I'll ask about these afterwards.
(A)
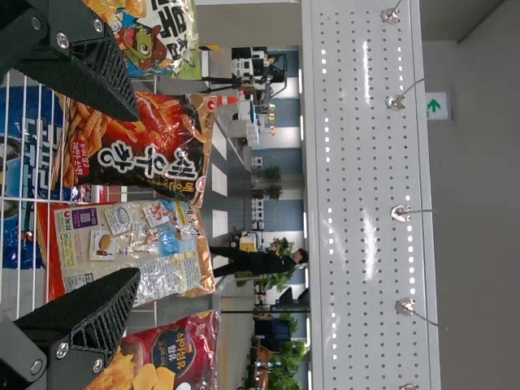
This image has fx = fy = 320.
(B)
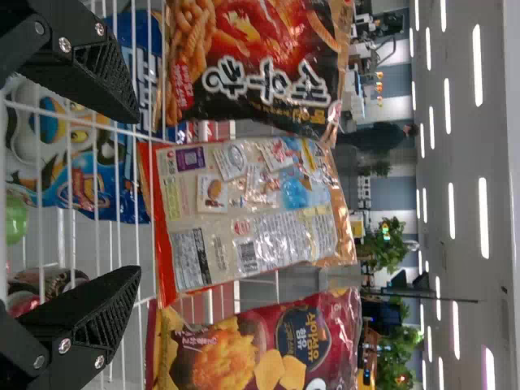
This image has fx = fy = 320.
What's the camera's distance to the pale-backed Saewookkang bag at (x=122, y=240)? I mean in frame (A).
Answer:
432mm
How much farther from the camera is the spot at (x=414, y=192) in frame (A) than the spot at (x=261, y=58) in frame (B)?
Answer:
164mm
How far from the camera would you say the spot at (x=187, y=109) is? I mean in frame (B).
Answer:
348mm
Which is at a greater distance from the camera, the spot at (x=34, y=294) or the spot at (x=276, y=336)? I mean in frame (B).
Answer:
The spot at (x=34, y=294)
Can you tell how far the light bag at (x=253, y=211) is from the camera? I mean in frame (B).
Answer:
331mm
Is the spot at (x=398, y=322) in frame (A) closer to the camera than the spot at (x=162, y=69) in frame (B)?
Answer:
No
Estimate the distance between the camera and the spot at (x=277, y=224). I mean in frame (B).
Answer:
335mm
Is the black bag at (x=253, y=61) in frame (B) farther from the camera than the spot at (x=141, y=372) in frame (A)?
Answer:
No
